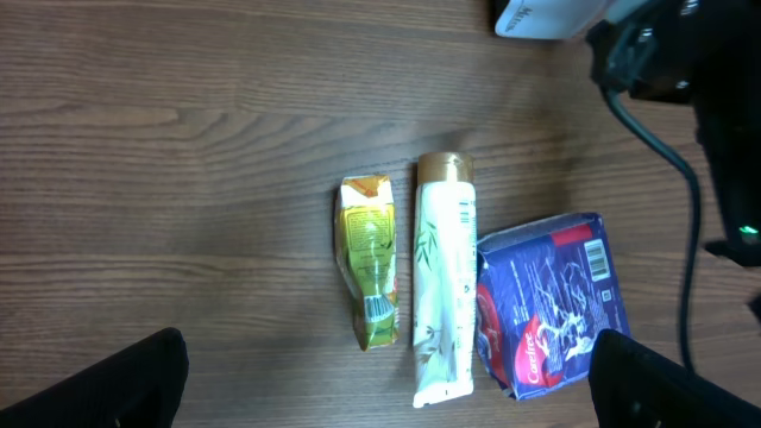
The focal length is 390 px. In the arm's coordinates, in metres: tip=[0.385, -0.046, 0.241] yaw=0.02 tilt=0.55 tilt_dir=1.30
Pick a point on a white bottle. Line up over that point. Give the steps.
White bottle: at (445, 209)
Going straight down, the gripper lands at: (329, 273)
Gap right in the image ≈ 0.087 m
Gap up in the image ≈ 0.054 m
Image right, in the arm's axes = (cos(yaw), sin(yaw)) = (cos(0.02), sin(0.02)) = (1.000, 0.020)
Image up, in the arm's axes = (-sin(yaw), cos(yaw)) = (-0.020, 1.000)
Move = gap right × image right + gap up × image up = 0.087 × (1.000, 0.020) + 0.054 × (-0.020, 1.000) = (0.086, 0.056) m
Target = tip + move = (0.385, -0.046) + (0.086, 0.056) = (0.471, 0.010) m
Distance to move = √(0.086² + 0.056²) = 0.103 m
Already lined up (within 0.02 m)? 0.103 ≥ 0.02, so no
